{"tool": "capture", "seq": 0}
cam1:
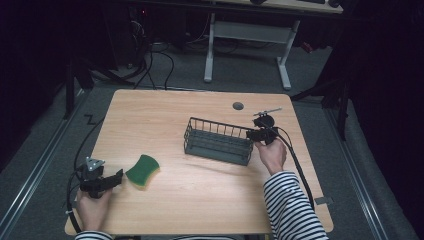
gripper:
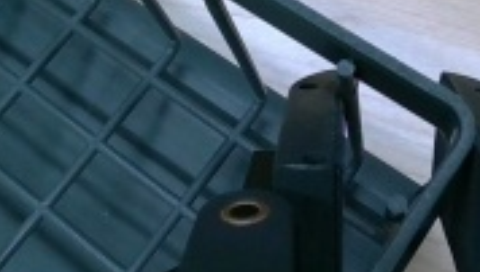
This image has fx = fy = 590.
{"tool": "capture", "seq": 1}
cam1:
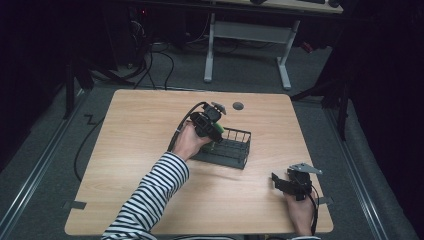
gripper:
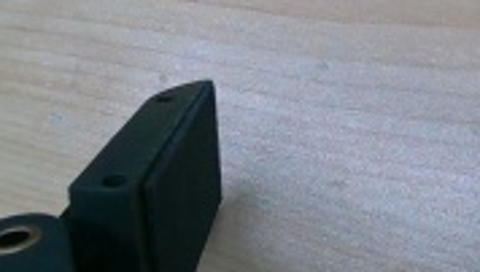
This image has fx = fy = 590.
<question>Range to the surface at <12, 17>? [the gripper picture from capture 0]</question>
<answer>About 21.8 cm</answer>
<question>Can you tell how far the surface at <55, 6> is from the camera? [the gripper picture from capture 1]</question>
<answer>About 13.9 cm</answer>
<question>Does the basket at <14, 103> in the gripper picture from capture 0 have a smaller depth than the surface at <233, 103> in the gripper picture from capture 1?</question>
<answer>Nope</answer>
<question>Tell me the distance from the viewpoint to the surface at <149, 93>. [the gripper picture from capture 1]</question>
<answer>About 12.4 cm</answer>
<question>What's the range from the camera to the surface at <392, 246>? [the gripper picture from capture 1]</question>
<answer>About 9.9 cm</answer>
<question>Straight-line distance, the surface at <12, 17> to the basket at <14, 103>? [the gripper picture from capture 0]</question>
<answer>About 3.2 cm</answer>
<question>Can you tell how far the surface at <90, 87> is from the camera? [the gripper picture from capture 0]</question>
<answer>About 20.5 cm</answer>
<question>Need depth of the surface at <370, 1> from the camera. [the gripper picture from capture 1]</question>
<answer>About 12.4 cm</answer>
